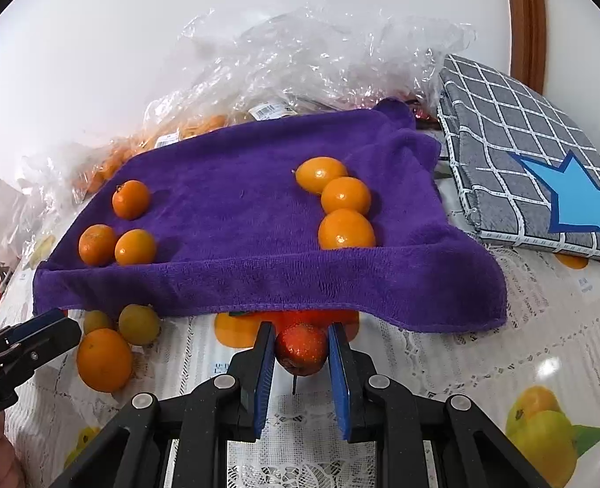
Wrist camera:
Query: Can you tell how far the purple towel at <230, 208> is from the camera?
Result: Around 22.1cm.
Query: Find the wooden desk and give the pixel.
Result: There isn't a wooden desk in this view.
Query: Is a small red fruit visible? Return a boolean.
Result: True
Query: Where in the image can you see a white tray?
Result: I can't spot any white tray.
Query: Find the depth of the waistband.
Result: I'd need a view that shows the waistband, and this one doesn't.
